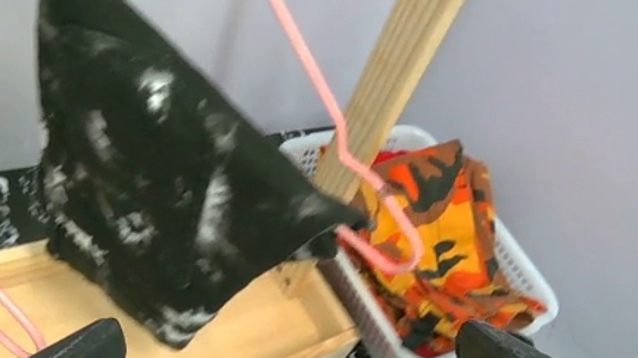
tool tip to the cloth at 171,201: 25 centimeters
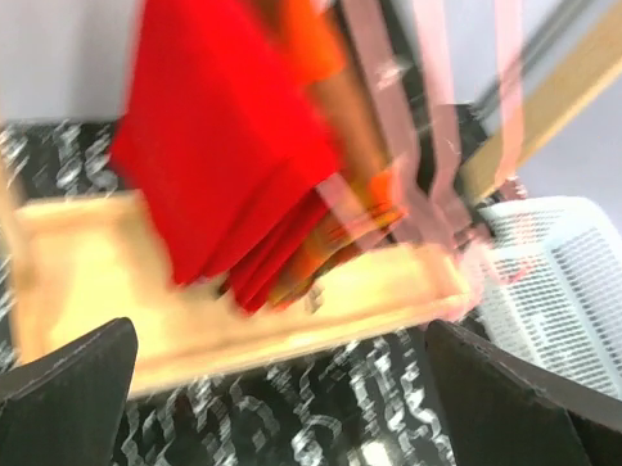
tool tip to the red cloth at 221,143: 25 centimeters
